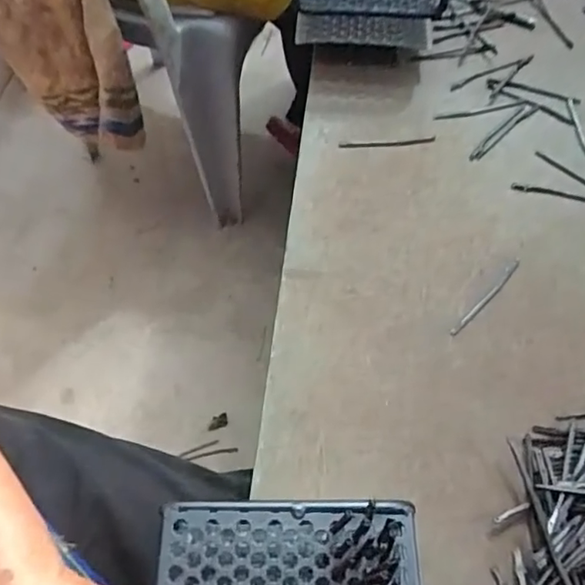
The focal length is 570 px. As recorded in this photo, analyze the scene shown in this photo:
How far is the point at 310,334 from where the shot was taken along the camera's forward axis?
0.470 metres

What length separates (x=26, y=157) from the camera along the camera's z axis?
4.470 ft

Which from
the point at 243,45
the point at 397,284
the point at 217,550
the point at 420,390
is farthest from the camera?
the point at 243,45

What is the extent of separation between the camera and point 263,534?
0.322 m

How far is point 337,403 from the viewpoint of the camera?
1.450 ft

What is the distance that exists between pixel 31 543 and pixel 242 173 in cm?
109.1

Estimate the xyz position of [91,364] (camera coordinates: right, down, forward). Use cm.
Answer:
(-38.8, 13.9, 110.6)

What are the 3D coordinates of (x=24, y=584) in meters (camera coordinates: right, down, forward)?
(-0.102, 0.111, 0.218)

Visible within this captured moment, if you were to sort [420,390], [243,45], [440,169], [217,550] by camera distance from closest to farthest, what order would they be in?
[217,550] → [420,390] → [440,169] → [243,45]

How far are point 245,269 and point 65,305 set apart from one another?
0.379 m

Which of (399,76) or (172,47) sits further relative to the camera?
(172,47)

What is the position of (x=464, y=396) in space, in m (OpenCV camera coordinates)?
(0.134, 0.081, 0.447)

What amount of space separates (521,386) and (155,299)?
85.7 cm

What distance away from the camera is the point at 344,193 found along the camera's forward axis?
0.540 m

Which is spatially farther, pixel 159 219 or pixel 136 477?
pixel 159 219

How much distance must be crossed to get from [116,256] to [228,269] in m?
0.258

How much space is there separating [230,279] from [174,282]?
121 millimetres

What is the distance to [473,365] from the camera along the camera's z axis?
0.462 meters

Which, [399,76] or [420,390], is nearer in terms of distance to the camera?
[420,390]

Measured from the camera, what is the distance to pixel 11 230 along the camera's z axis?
1271 millimetres

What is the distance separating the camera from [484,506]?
40.6cm

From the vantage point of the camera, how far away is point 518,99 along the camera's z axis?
1.987 ft

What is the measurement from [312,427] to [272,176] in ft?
2.877
